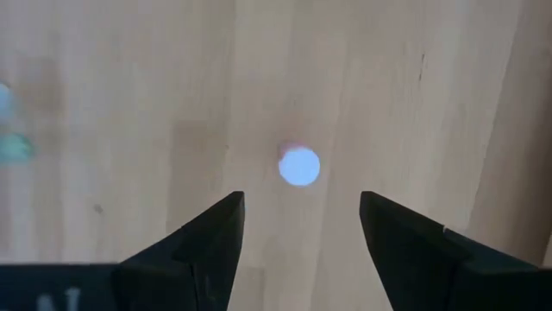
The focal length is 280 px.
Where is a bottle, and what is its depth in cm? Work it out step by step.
Pixel: (299, 166)
Edges: (278, 160), (320, 171)
Size in pixels = √((320 − 278)² + (171 − 160)²) = 43 px
True size ≈ 2.9 cm
Depth = focal length × true size / size in pixels = 280 × 2.9 / 43 = 18.9 cm
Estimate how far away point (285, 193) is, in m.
0.26
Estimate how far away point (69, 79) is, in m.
0.24
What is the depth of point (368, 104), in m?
0.24
